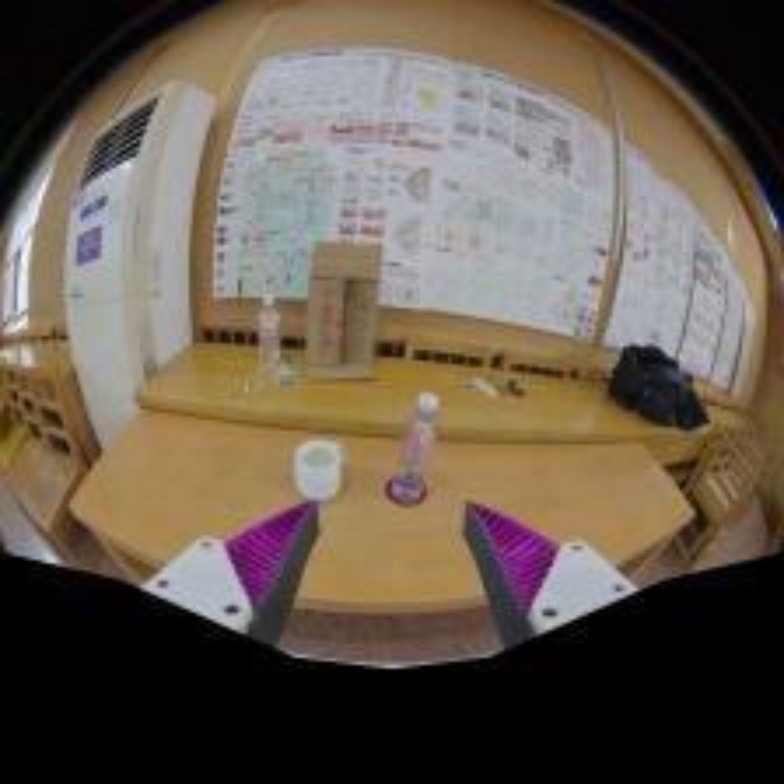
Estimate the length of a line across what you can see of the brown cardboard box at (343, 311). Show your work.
Real span ≈ 21.4 cm
Opposite edges: (309, 311), (376, 311)
Span in the image = 376 − 309 = 67 px
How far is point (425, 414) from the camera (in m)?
0.506
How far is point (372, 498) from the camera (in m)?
0.598
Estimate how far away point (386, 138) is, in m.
0.810
